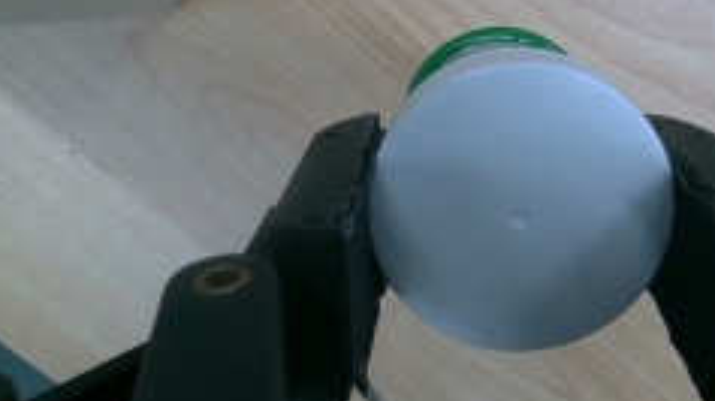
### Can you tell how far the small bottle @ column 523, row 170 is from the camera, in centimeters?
Its depth is about 8.5 cm.

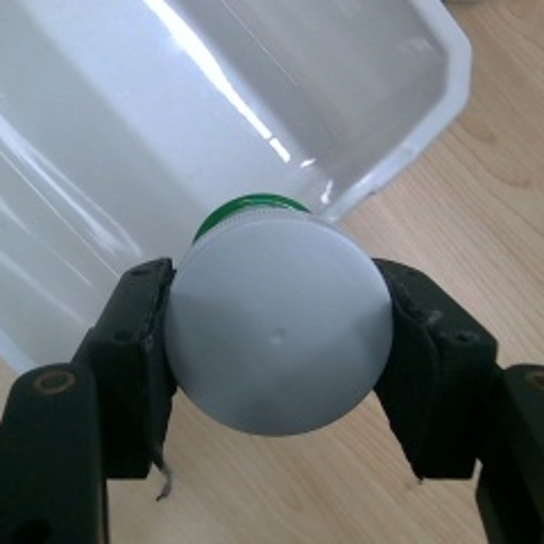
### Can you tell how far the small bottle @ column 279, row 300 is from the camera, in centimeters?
Its depth is about 8.6 cm.

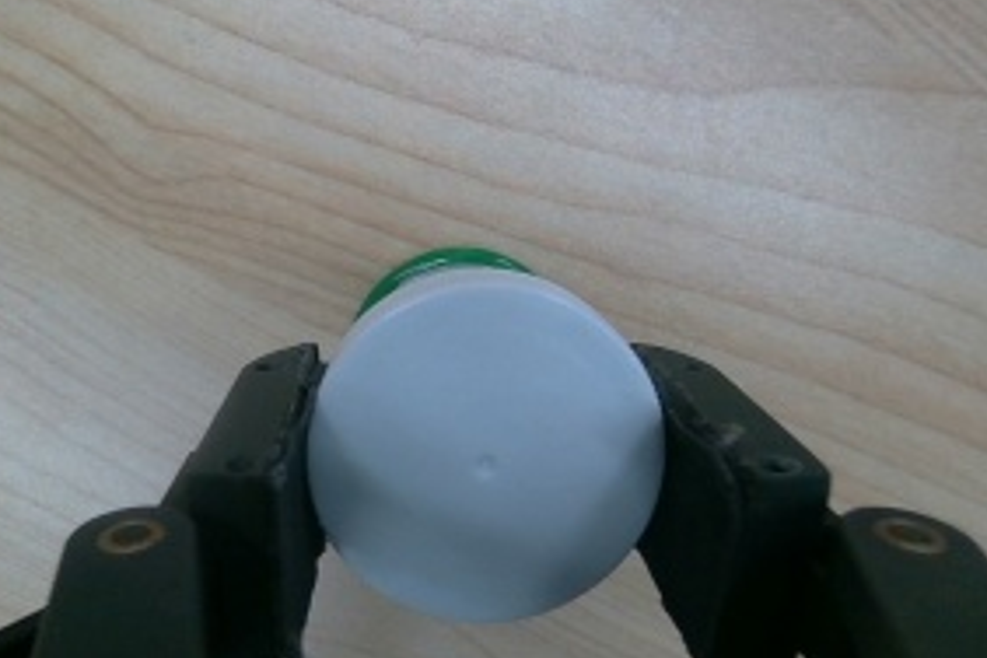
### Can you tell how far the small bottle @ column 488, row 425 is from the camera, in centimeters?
Its depth is about 8.3 cm.

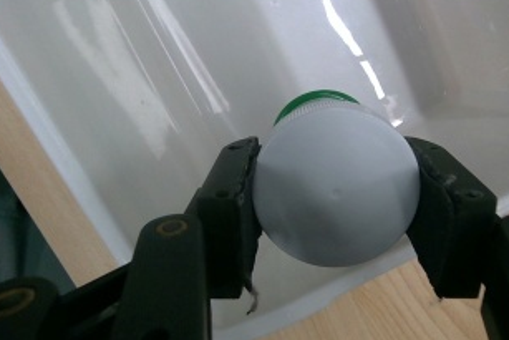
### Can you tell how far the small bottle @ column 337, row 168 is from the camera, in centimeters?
Its depth is about 8.4 cm.

